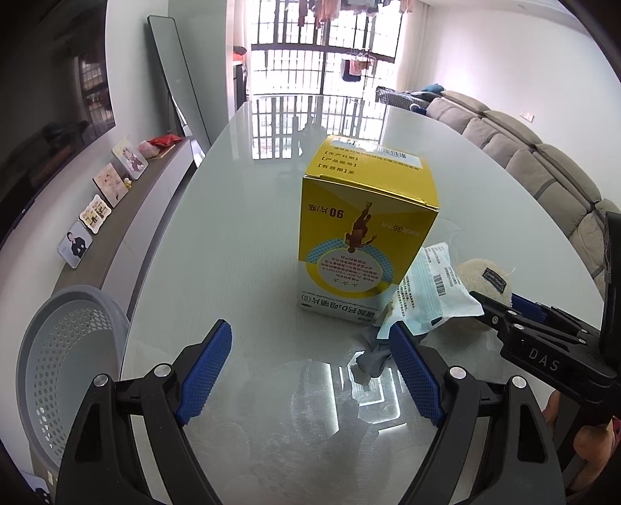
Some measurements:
- Measure how much further back pixel (202, 120) is relative to pixel (354, 408).
- Around 1538 mm deeper.
- Which one is farther, camera-wise: pixel (173, 140) or pixel (186, 251)?
- I'd go with pixel (173, 140).
- Depth check: is pixel (463, 105) in front of pixel (463, 223) from the camera's point of view? (Y/N)
- N
- How far away from the viewer does pixel (414, 173) sit?
- About 108 mm.
- How far off is pixel (463, 223) from pixel (354, 408)?
- 294 mm or so.
